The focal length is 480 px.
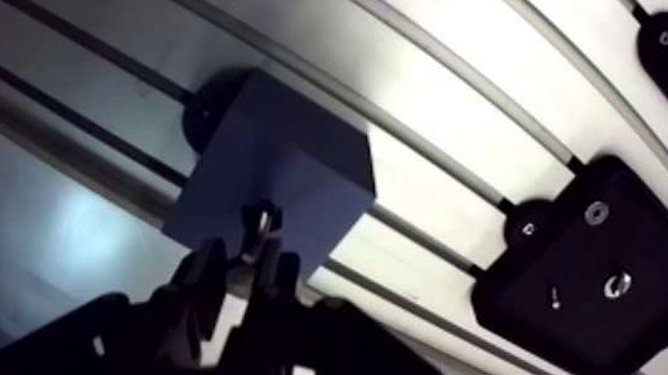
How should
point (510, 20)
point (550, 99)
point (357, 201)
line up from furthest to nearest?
point (550, 99) → point (510, 20) → point (357, 201)

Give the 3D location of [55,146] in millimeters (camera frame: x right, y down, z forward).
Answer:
(-180, -28, 273)

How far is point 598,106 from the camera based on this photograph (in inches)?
10.16

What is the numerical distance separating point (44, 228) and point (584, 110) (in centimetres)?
36.3

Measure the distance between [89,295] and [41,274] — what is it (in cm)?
4.2

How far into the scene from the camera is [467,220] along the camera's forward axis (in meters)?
0.30

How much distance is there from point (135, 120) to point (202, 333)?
0.561ft

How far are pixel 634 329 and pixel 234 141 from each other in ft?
1.22

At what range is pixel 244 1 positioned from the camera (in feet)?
0.77

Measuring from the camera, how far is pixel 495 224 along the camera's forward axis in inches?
11.77

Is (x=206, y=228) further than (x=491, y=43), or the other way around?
(x=491, y=43)

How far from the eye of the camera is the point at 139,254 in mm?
298

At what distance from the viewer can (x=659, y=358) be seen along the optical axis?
37.1cm

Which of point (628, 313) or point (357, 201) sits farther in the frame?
point (628, 313)

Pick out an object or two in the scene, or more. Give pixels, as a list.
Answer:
- bolt [257, 228]

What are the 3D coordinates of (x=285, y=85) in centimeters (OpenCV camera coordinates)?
(-2.6, -5.5, 25.3)

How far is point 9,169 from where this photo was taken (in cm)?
26.7

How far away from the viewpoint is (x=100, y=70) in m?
0.25
